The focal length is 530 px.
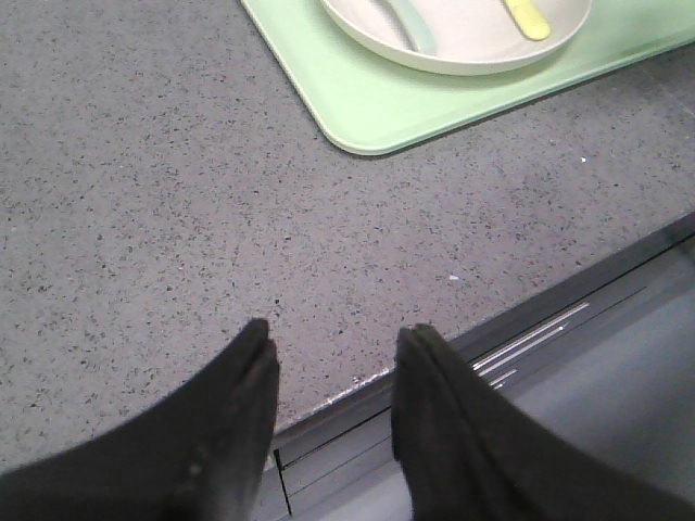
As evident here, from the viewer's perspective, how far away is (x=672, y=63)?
16.84 inches

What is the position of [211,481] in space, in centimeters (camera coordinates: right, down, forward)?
(-1.8, 3.3, 7.2)

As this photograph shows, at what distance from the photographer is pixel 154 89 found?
14.81 inches

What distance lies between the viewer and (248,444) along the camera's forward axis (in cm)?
9.2

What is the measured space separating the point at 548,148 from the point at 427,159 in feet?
0.287

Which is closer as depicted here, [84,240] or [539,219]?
[84,240]

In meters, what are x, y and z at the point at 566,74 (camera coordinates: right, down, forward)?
(0.166, -0.123, 0.408)

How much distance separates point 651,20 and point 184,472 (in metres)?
0.519

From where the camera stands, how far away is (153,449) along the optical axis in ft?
0.227

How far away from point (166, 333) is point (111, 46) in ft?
0.775

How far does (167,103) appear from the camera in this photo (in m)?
0.370

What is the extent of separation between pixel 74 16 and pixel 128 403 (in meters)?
0.307

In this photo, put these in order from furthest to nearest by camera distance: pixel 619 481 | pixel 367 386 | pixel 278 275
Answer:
pixel 278 275
pixel 367 386
pixel 619 481

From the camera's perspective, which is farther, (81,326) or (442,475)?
(81,326)

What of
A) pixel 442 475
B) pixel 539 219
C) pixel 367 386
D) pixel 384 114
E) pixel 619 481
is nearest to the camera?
pixel 619 481

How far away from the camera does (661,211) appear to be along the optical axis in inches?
13.74

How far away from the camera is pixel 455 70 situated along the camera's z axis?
37.5 centimetres

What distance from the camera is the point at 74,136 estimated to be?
350 millimetres

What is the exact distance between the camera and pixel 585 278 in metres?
0.339

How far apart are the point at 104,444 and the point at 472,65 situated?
353 millimetres

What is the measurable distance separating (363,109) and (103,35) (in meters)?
0.204

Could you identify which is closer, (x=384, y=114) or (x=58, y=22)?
(x=384, y=114)

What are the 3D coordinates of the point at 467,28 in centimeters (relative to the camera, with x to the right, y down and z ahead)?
(9.4, -16.5, 42.5)
